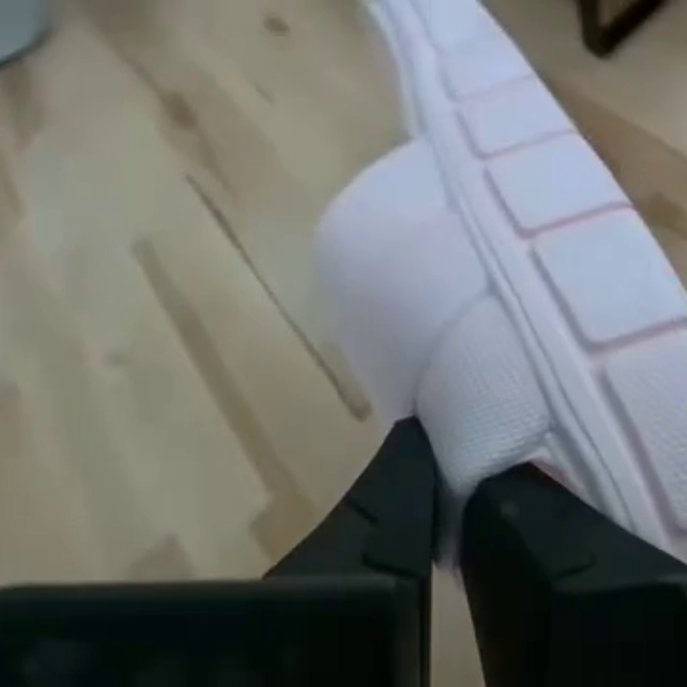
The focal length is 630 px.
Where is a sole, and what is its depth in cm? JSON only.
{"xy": [489, 220], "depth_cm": 10.2}
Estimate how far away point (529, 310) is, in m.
0.093
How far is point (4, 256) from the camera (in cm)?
34.2
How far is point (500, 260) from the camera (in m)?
0.099
